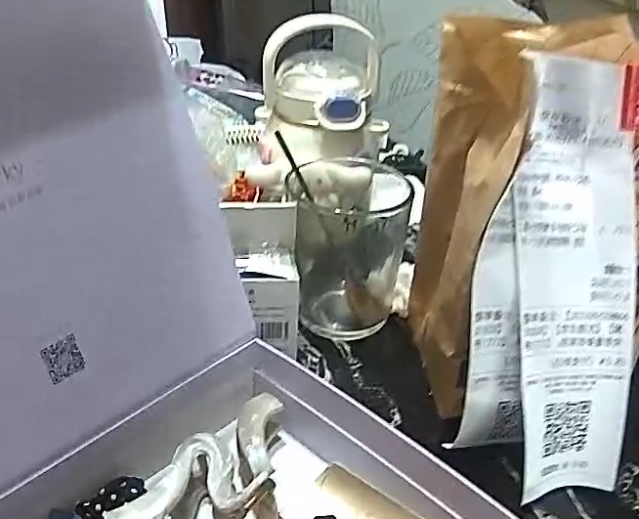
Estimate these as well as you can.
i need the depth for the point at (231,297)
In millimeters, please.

330

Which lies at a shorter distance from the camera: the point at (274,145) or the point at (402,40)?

point at (274,145)

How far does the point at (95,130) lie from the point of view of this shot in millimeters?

267

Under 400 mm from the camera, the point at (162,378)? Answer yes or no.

yes

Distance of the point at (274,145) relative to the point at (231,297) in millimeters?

192

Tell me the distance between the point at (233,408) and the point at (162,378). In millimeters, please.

62

